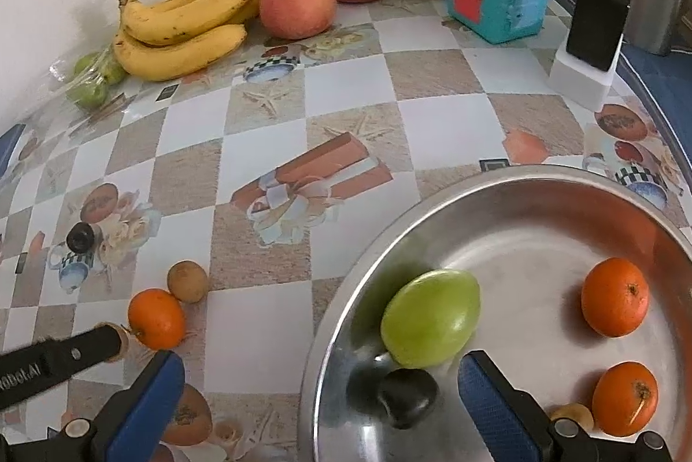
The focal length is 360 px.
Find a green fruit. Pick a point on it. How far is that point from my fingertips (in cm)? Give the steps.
Where the fingertips would meet: at (321, 353), depth ≈ 12.9 cm
Green fruit: at (430, 318), depth ≈ 14.1 cm
Ahead = object depth - fingertip depth = 14.1 - 12.9 = 1.2 cm
Right of the fingertips ≈ 4.6 cm
Down from the fingertips ≈ -1.0 cm
Distance = √(ahead² + right² + down²) = √(1.2² + 4.6² + (-1.0)²) = 4.9 cm
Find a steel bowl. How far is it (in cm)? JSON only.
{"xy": [530, 230], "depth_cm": 16.8}
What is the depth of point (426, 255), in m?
0.168
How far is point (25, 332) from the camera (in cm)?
24.9
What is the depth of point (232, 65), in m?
0.303
